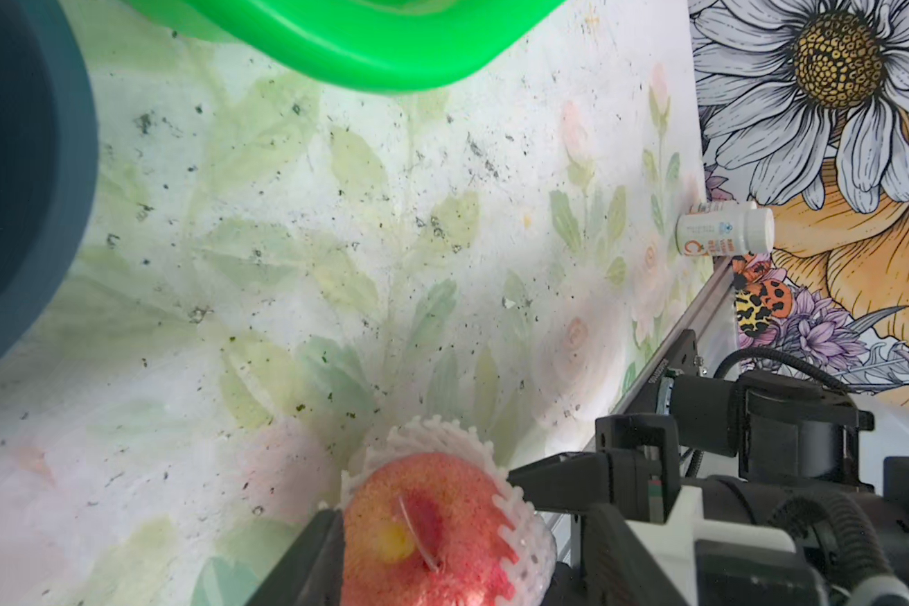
The photo shows the apple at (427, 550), relative to the small white bottle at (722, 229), on the left.
the depth move for the apple to reach the small white bottle, relative to the camera, is farther
For the small white bottle versus the apple in the camera frame, the vertical direction is up.
